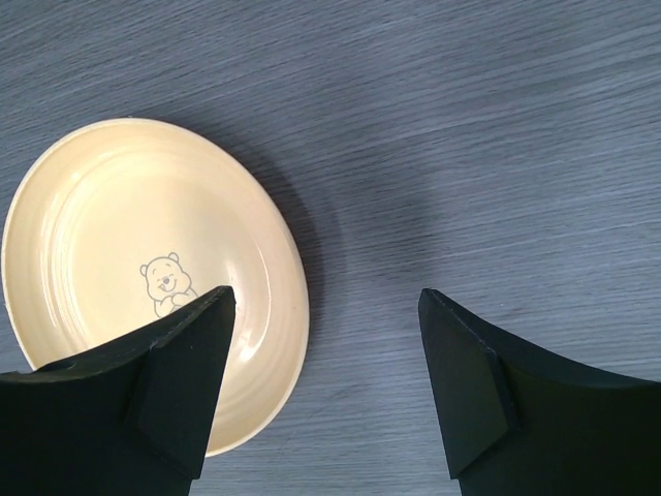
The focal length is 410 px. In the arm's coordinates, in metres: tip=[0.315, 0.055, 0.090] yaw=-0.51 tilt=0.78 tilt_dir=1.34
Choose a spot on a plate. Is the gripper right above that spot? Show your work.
Plate: at (134, 217)
Going straight down, the gripper lands at: (361, 263)
Gap right in the picture ≈ -0.135 m
Gap up in the picture ≈ 0.022 m
Picture right, in the arm's axes = (cos(yaw), sin(yaw)) = (cos(-0.51), sin(-0.51)) = (0.873, -0.488)
Picture up, in the arm's axes = (-sin(yaw), cos(yaw)) = (0.488, 0.873)
Move = gap right × picture right + gap up × picture up = -0.135 × (0.873, -0.488) + 0.022 × (0.488, 0.873) = (-0.107, 0.085) m
New position = tip + move = (0.315, 0.055) + (-0.107, 0.085) = (0.208, 0.140) m
Length of the move = √((-0.107)² + 0.085²) = 0.137 m
Lined up (within 0.02 m)? 0.137 ≥ 0.02, so no
